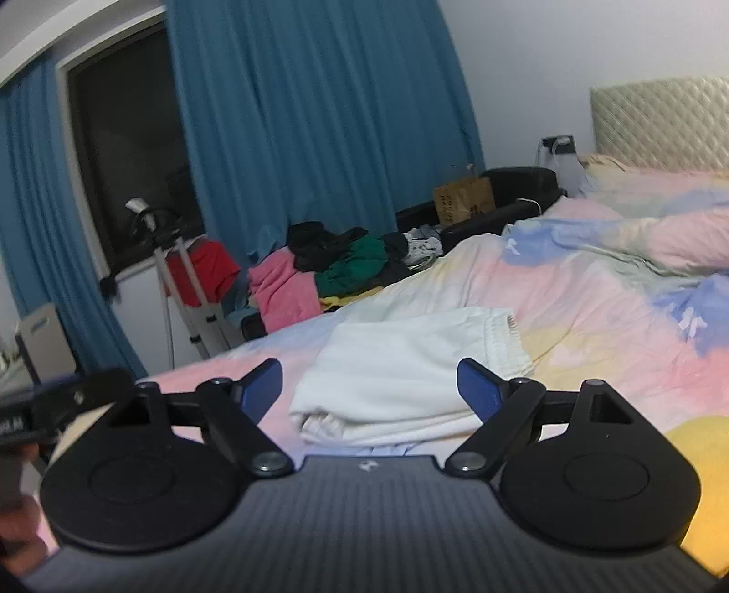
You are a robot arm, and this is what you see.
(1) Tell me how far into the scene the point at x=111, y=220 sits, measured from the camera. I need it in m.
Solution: 1.58 m
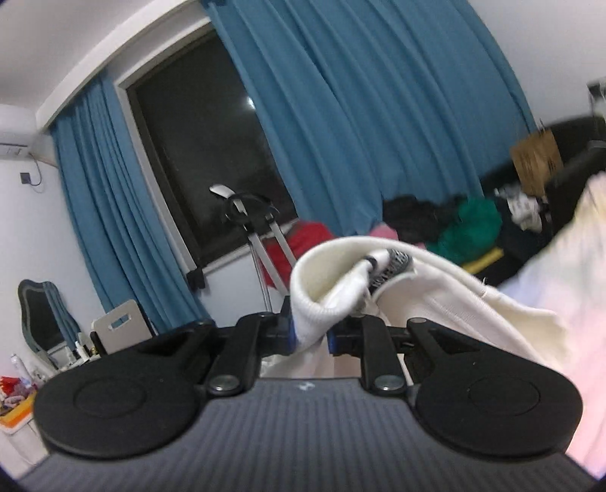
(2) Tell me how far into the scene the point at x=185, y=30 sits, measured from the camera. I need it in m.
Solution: 1.41 m
